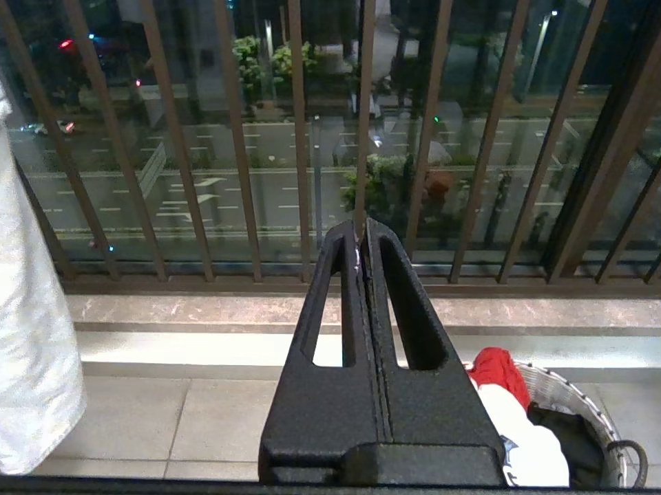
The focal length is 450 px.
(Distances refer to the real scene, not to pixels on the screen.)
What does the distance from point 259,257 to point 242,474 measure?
54.6cm

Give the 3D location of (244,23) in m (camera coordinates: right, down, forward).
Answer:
(-0.148, -0.386, 0.762)

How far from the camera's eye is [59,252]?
1.14m

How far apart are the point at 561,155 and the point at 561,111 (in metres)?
0.12

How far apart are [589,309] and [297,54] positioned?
971 mm

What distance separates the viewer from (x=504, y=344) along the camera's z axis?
3.982 feet

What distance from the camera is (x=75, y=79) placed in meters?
0.84

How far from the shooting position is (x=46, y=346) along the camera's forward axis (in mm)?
614

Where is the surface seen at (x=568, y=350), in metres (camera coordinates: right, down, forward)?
(0.660, 0.288, 1.249)

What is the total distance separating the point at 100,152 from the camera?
0.95m

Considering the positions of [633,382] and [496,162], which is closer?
[496,162]

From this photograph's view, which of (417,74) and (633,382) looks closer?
(417,74)

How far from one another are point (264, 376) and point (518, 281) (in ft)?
2.50

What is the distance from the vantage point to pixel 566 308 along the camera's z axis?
1.18 metres

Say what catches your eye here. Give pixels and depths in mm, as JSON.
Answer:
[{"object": "rounded pale-rimmed laundry basket", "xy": [572, 399], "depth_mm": 931}]

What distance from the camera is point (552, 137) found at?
0.91 metres

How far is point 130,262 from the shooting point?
3.906 feet

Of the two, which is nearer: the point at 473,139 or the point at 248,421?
the point at 473,139
